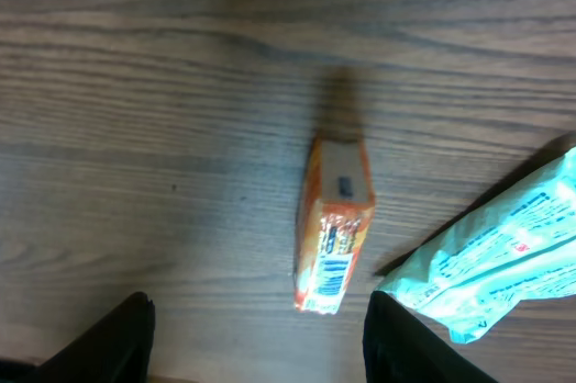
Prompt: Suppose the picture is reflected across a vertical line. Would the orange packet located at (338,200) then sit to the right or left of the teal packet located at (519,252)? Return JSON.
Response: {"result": "right"}

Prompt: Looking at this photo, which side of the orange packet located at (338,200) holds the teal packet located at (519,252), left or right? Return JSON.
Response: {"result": "right"}

